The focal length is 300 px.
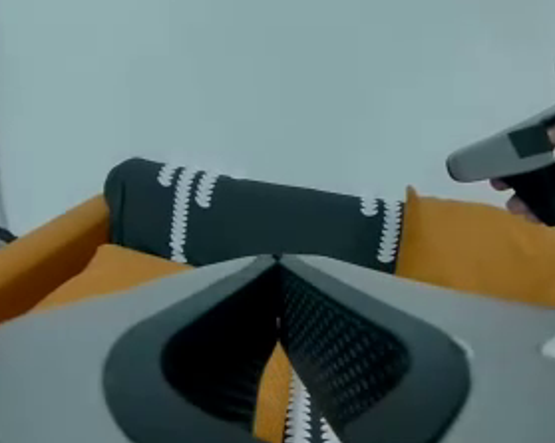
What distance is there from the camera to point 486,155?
7.22 inches

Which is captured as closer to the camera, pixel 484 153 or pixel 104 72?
pixel 484 153

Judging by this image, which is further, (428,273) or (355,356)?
(428,273)

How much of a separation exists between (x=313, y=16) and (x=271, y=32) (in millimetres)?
126

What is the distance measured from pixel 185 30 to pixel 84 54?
40.2cm

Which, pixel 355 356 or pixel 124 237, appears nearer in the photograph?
pixel 355 356

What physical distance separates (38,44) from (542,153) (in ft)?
4.558

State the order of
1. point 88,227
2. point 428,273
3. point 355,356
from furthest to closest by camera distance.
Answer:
1. point 88,227
2. point 428,273
3. point 355,356

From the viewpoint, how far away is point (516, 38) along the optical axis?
59.8 centimetres

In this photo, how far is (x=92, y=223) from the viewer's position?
82.6 centimetres

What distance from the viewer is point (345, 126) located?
2.600 feet

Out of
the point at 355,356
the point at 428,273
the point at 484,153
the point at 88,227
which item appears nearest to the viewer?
the point at 355,356

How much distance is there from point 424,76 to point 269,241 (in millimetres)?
635

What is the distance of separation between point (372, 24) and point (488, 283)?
72.5 cm

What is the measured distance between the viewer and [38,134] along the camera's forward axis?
981 millimetres

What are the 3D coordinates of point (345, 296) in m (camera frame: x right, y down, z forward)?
(0.019, 0.023, 0.090)

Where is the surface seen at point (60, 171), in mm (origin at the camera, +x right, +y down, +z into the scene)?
(-840, -140, 1030)

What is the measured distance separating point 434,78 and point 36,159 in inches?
57.79

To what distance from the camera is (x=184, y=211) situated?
88.7 cm

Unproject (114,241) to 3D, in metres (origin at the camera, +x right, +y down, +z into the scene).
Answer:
(-0.510, 0.085, 0.922)

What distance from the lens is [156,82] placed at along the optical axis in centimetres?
81.6

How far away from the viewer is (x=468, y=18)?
600 mm

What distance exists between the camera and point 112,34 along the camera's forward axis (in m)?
0.766
